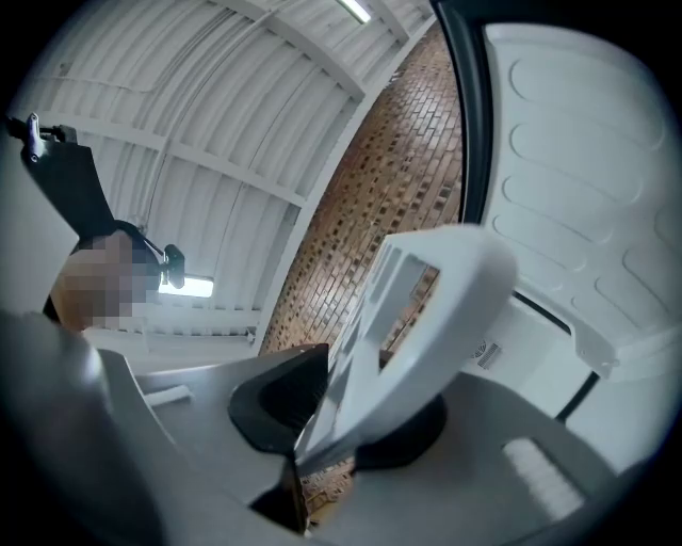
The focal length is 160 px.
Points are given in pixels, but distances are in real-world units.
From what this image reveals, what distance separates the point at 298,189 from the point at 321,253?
92.0cm

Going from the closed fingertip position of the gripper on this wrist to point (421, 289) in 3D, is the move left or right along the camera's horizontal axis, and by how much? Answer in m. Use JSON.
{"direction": "right", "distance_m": 0.385}

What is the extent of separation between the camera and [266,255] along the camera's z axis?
1.786m

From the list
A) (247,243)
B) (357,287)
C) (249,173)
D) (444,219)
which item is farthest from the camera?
(247,243)

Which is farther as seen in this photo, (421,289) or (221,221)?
(221,221)

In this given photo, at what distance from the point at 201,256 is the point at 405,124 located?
2122 millimetres

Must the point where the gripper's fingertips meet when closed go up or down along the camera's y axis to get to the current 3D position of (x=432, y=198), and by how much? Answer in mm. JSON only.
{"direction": "up", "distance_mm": 409}

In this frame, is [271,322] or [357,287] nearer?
[357,287]

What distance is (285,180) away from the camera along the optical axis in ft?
4.995

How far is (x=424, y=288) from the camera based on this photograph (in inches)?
27.14

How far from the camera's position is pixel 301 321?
127.2cm

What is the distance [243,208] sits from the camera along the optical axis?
55.23 inches

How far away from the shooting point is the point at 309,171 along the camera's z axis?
1.619 metres

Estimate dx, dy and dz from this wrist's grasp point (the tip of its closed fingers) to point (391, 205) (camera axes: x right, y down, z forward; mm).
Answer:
(308, -422, 779)

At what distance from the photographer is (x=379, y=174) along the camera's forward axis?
975mm

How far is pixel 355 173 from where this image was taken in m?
1.135

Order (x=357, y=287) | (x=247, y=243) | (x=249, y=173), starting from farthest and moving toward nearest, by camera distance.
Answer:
(x=247, y=243) → (x=249, y=173) → (x=357, y=287)

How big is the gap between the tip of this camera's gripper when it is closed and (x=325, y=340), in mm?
1054

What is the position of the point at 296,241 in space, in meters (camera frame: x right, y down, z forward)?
(-0.420, -0.259, 1.521)

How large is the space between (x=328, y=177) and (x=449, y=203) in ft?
3.507

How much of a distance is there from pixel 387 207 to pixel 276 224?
127.1cm

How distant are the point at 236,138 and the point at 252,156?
0.739ft

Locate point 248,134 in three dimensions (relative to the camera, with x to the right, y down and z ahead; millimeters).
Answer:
(-825, -1206, 1093)

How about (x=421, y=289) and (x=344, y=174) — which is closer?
(x=421, y=289)

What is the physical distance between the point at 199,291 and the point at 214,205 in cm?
79.0

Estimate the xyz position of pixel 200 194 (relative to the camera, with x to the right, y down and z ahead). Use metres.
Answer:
(-1.240, -0.657, 1.098)

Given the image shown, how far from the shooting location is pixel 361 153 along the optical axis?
1127 mm
